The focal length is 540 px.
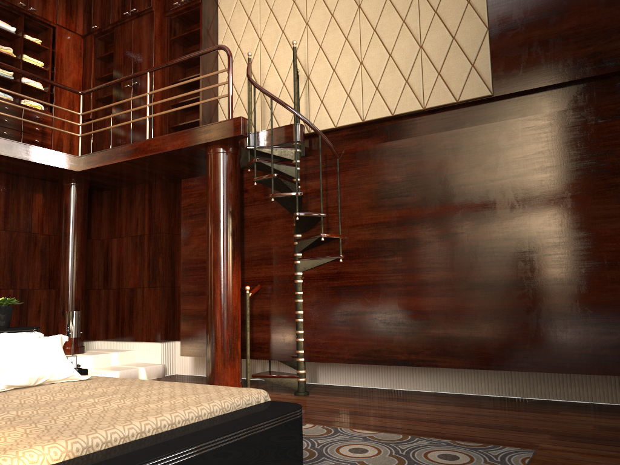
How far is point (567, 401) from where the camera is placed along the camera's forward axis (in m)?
4.05

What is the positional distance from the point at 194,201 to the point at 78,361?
202 cm

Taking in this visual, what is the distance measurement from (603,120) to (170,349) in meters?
4.78

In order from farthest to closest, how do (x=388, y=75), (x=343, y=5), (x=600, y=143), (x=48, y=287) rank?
(x=48, y=287) > (x=343, y=5) > (x=388, y=75) > (x=600, y=143)

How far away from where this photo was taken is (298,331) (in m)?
4.61

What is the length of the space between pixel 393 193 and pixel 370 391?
5.71 feet

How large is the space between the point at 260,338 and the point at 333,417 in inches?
53.7

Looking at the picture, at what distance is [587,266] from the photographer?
354 centimetres

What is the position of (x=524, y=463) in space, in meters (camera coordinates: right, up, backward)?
(1.02, -1.10, -2.55)

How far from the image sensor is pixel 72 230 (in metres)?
5.89

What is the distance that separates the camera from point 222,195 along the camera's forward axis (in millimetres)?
4770

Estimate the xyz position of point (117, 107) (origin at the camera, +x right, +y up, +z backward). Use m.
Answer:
(-2.29, 1.49, -6.38)

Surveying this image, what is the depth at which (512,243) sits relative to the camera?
380cm

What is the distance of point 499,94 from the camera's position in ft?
14.9

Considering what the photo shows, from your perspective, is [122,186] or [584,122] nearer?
[584,122]

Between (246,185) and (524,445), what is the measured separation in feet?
10.7

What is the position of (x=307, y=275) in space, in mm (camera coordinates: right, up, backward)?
(-18, -370, -4649)

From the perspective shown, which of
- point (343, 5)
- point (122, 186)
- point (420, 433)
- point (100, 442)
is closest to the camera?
point (100, 442)

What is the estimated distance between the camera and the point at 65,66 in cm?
656

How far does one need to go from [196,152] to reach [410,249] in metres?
2.22

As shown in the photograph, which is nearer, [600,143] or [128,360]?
[600,143]

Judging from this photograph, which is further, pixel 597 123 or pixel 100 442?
pixel 597 123

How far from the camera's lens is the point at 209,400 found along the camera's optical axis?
232 cm
